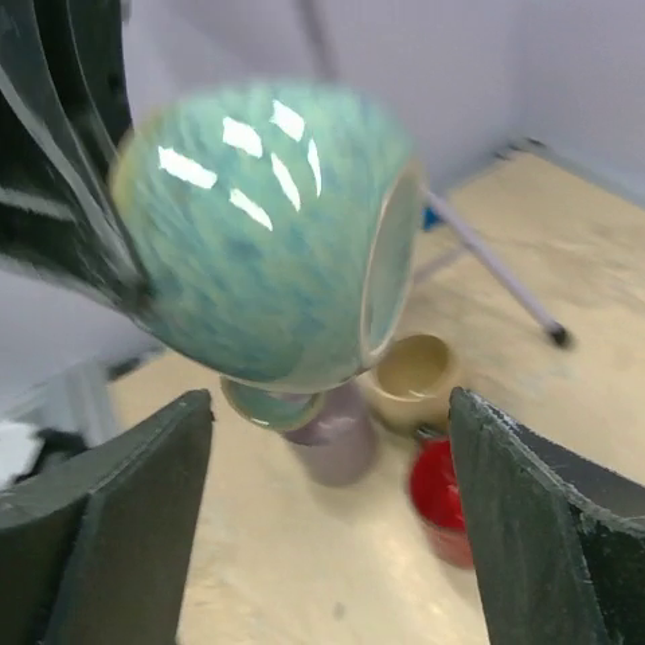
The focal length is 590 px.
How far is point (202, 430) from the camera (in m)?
0.139
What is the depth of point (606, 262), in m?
0.691
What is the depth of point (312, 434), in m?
0.535
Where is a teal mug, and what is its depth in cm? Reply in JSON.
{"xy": [269, 182], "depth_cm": 16.4}
